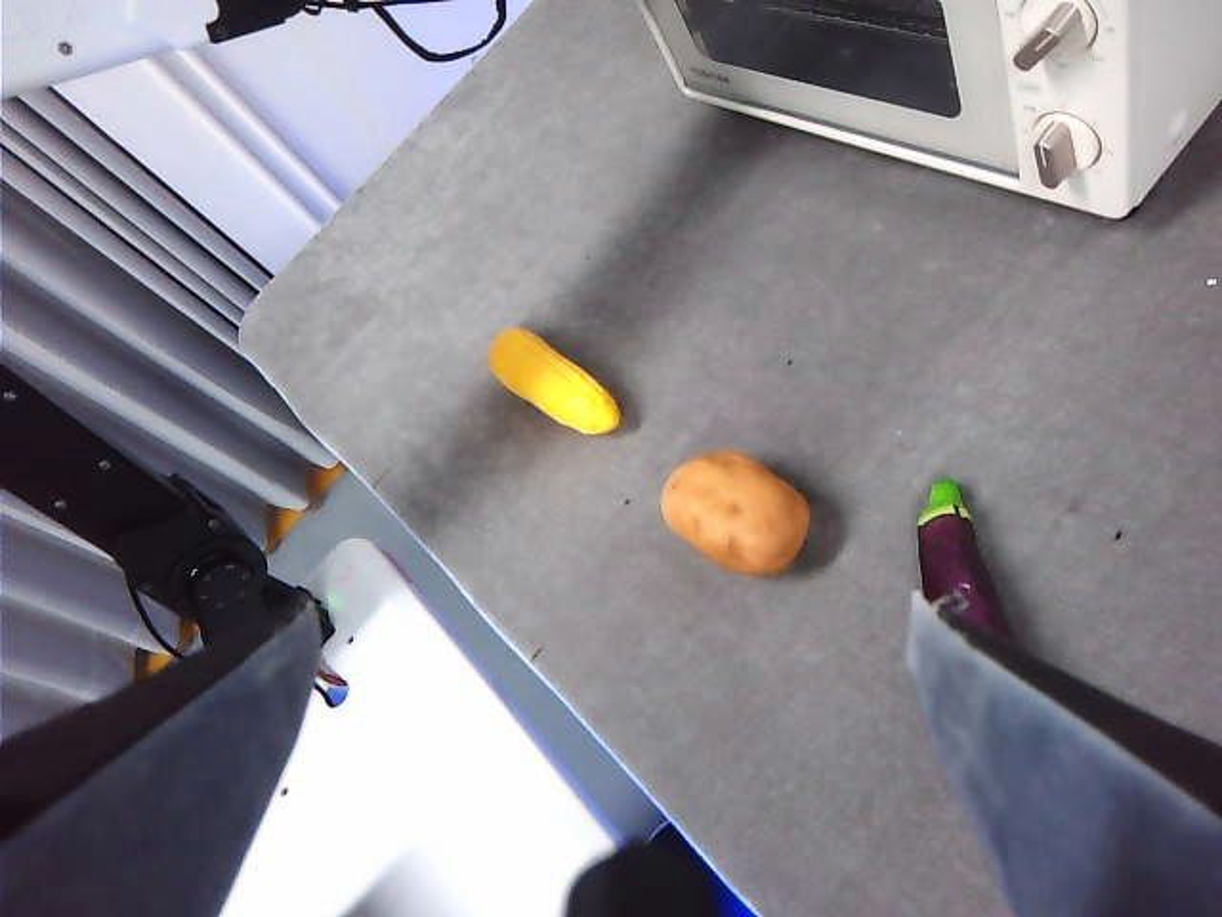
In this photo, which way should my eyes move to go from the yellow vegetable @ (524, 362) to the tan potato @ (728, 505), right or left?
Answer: right
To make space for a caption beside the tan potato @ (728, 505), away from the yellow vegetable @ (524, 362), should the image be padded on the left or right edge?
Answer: right
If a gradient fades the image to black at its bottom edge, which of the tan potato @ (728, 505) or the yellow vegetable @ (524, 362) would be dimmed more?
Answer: the tan potato
